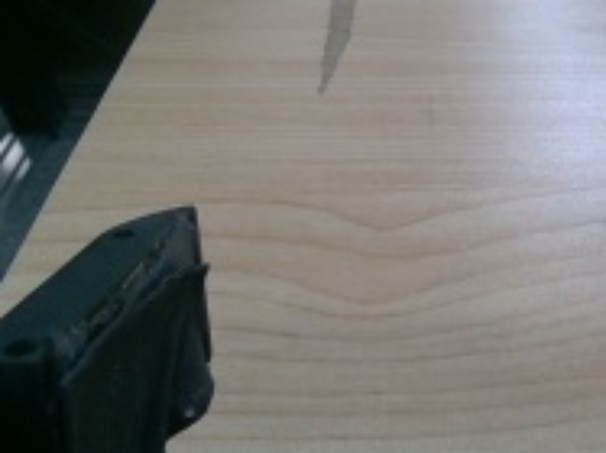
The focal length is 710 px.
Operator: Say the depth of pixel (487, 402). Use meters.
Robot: Measured from the camera, pixel (487, 402) is 0.132 m away.
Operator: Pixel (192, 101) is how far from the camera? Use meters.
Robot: Pixel (192, 101) lies at roughly 0.224 m from the camera.
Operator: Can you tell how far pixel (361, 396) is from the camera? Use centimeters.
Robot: The camera sees pixel (361, 396) at a depth of 13.7 cm.
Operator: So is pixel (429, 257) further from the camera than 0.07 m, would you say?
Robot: Yes.
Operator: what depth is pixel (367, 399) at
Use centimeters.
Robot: The range from the camera to pixel (367, 399) is 13.7 cm.
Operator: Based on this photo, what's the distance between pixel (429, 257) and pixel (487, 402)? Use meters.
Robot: The distance of pixel (429, 257) from pixel (487, 402) is about 0.042 m.
